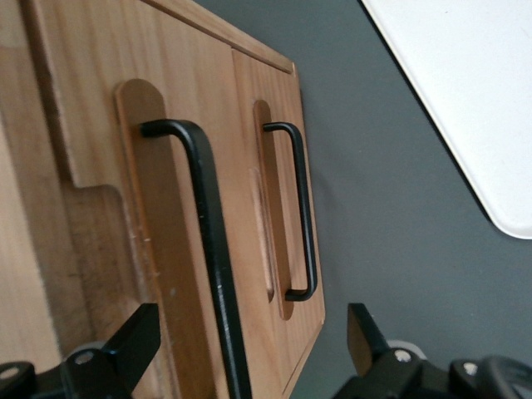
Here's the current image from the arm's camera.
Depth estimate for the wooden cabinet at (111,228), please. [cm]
14.0 centimeters
